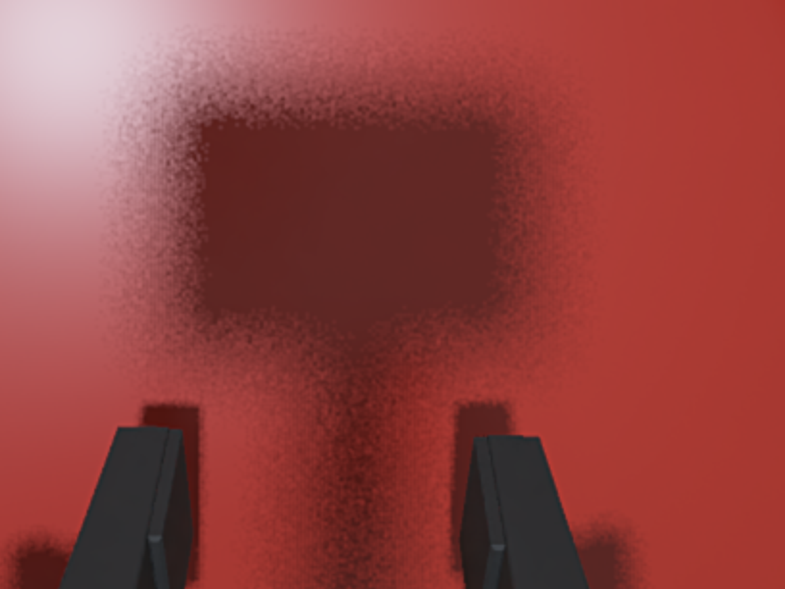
By my estimate, the tray located at (301,176) is 0.133 m from the camera.
The lateral move that lines the hand up with the tray located at (301,176) is 0.004 m left.
